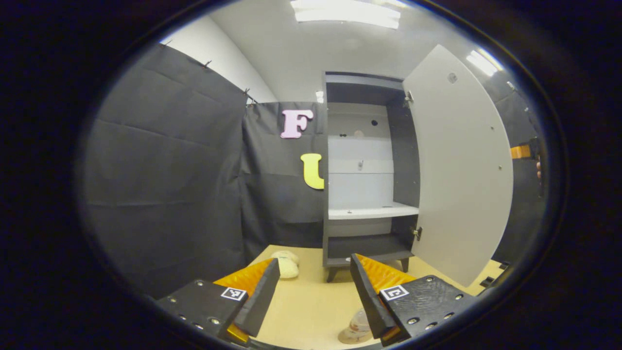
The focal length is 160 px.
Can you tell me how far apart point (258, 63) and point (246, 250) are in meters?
3.525

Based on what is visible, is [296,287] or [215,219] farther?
[215,219]

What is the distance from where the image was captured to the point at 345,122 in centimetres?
75.9

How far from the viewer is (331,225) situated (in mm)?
821

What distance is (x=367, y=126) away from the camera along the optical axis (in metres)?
0.773

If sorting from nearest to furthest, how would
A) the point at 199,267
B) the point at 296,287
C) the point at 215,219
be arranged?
the point at 296,287 → the point at 199,267 → the point at 215,219

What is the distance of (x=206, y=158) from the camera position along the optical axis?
3.535 feet

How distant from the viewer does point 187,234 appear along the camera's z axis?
0.790m

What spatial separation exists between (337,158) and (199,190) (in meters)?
1.054

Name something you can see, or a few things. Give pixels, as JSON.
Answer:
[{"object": "cabinet", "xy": [406, 160]}, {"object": "table", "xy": [311, 302]}, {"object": "coaster", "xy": [351, 336]}]

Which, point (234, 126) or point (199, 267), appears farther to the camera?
point (234, 126)

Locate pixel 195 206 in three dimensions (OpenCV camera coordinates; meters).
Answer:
(-0.876, 0.251, 0.922)

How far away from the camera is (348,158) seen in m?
0.753

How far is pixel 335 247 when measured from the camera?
2.271 ft

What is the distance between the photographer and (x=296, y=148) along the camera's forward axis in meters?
1.419

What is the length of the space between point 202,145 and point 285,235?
111.8cm

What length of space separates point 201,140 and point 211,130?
6.06 inches

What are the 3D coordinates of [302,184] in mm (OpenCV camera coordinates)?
(-76, 73, 1342)
